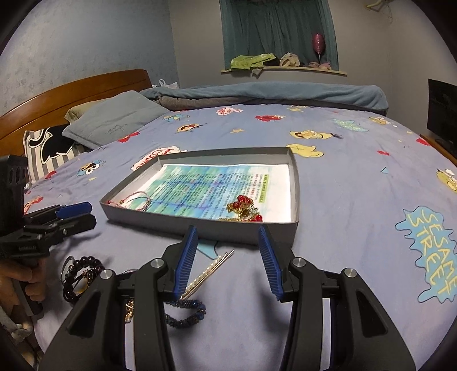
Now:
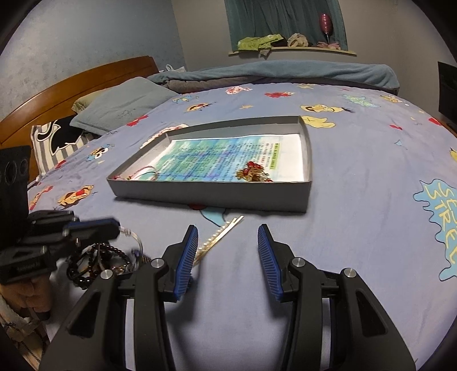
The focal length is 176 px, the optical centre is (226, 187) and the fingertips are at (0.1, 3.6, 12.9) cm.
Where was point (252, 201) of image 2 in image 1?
[242, 236]
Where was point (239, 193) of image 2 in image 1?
[229, 228]
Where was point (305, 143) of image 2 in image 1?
[294, 176]
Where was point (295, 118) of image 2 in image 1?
[284, 149]
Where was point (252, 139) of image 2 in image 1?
[243, 169]
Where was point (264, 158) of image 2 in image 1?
[253, 190]
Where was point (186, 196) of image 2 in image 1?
[179, 227]
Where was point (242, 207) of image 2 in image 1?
[233, 241]
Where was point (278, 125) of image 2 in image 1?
[267, 156]
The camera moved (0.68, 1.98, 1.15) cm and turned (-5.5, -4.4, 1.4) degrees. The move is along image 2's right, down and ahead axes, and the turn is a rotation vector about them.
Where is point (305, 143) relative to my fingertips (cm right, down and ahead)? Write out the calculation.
Match in image 1: (294, 176)
Lens distortion: too large to triangulate
Estimated depth ≈ 20.9 cm
Right of the camera ≈ 10.4 cm
Down from the camera ≈ -5.8 cm
From the fingertips = (right, down, depth) - fingertips = (10.4, -5.8, 20.9) - (0.1, 3.6, 12.9) = (10.3, -9.4, 8.0) cm
Would closing now pinch that exact spot? no
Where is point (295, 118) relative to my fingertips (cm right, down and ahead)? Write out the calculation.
Match in image 1: (284, 149)
Lens distortion: too large to triangulate
Estimated depth ≈ 27.3 cm
Right of the camera ≈ 12.1 cm
Down from the camera ≈ -11.9 cm
From the fingertips = (right, down, depth) - fingertips = (12.1, -11.9, 27.3) - (0.1, 3.6, 12.9) = (12.0, -15.5, 14.4) cm
Would closing now pinch that exact spot? no
